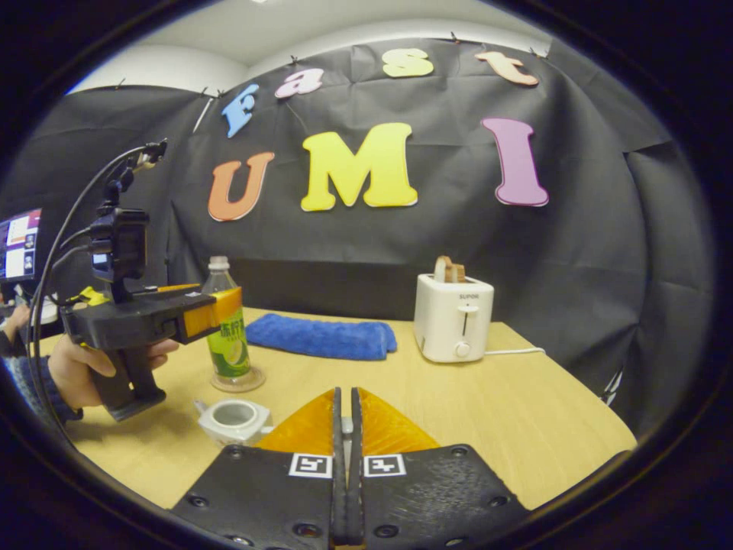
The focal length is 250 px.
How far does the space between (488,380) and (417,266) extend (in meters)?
0.38

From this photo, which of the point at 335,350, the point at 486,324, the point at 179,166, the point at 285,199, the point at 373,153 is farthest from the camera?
the point at 179,166

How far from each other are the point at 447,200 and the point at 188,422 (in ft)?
2.41

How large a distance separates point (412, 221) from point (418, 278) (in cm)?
17.4

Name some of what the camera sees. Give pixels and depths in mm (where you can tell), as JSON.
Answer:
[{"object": "bottle", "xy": [228, 336], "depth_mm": 295}, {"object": "monitor", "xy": [16, 244]}, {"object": "folded blue cloth", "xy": [320, 338], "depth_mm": 514}, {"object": "small white teapot", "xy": [234, 418], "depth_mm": 174}, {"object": "white toaster", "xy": [453, 321], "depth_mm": 403}]

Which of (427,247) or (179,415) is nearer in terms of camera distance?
(179,415)

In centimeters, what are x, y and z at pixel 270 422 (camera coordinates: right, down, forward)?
(-8.8, 15.9, 17.8)

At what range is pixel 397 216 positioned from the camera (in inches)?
25.09

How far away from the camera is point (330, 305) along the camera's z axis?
28.13 inches

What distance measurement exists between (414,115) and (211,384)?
91.0 centimetres

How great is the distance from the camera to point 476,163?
542 mm

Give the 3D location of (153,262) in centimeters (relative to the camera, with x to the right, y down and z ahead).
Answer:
(-96.2, -7.4, 78.8)

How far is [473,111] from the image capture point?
0.53m

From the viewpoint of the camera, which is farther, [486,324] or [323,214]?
[323,214]

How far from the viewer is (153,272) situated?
79.3cm

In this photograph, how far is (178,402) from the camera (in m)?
0.23

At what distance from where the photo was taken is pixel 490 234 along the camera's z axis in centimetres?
56.3

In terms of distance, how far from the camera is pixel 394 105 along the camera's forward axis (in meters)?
0.61
